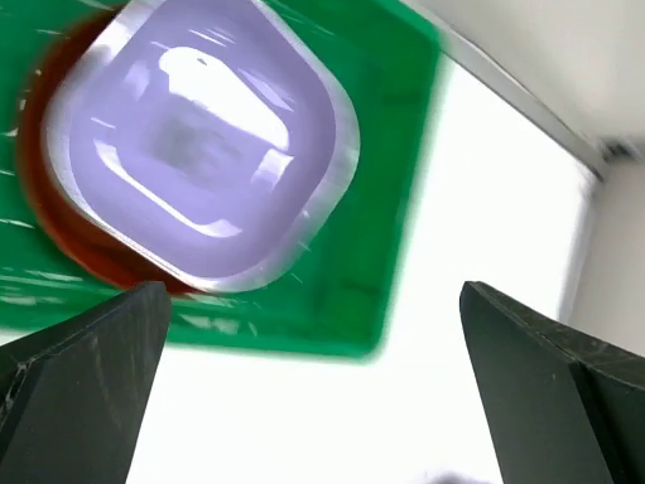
For this image, determine the depth of pixel (135, 461). Round it.
Answer: 0.32 metres
What is the direct line distance between pixel (523, 106) and pixel (23, 344)? Round it.
Answer: 0.53 metres
Which is the closer of the two, pixel (374, 236) or pixel (120, 86)?
Answer: Pixel (120, 86)
Which has more distance from the camera: pixel (96, 54) or pixel (23, 344)?
Answer: Pixel (96, 54)
is pixel (523, 106) closer than 0.7 metres to the camera
(yes/no)
Answer: Yes
